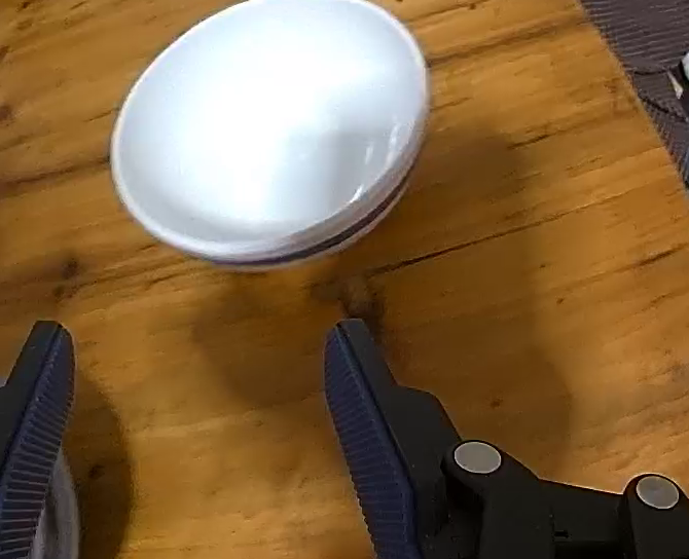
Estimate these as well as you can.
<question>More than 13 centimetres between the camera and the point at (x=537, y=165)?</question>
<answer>yes</answer>
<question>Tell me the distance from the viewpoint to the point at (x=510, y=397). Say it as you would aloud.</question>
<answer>twenty-one centimetres</answer>
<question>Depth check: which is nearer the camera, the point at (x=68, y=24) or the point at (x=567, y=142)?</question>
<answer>the point at (x=567, y=142)</answer>
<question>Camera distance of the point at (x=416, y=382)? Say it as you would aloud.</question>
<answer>twenty-one centimetres</answer>
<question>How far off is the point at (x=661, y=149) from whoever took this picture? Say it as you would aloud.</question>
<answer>twenty-three centimetres</answer>
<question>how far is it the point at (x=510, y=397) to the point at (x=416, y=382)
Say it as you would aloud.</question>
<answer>three centimetres</answer>
